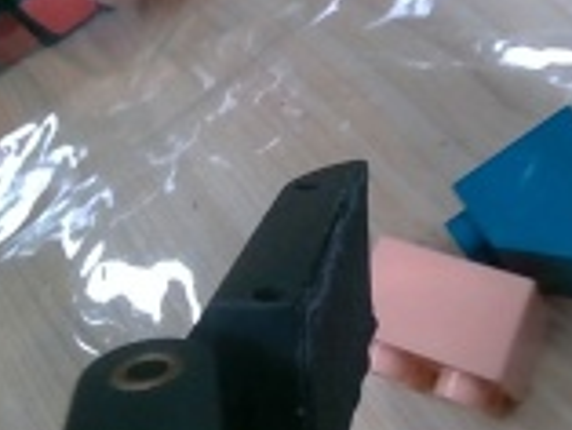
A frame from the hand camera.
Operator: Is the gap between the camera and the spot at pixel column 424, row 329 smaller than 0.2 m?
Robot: Yes.
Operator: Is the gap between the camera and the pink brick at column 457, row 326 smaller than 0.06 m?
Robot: No.
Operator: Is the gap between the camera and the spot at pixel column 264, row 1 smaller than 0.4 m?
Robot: Yes.
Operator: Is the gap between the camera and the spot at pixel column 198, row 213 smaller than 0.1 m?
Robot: No.
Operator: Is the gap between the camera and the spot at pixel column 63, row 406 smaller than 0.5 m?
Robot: Yes.
